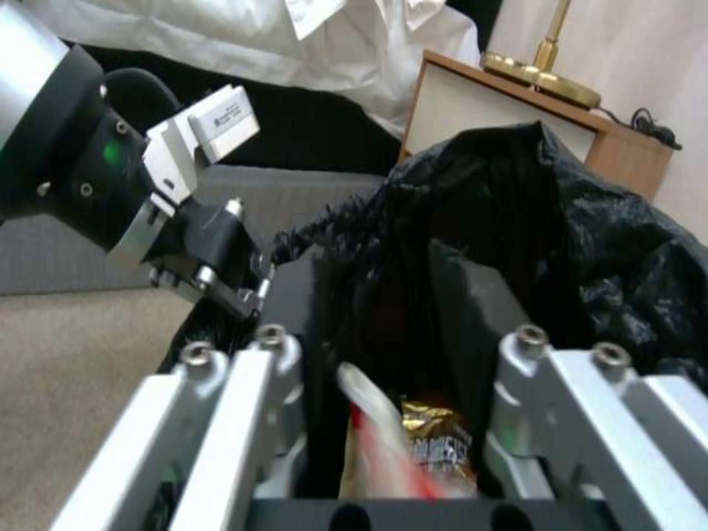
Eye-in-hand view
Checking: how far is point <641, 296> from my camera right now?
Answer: 6.3in.
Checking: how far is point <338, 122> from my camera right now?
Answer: 31.8in.
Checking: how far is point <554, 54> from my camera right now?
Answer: 26.9in.
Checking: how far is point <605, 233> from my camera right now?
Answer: 6.6in.
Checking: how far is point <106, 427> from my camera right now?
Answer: 18.5in.
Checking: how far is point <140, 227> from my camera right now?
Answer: 7.1in.
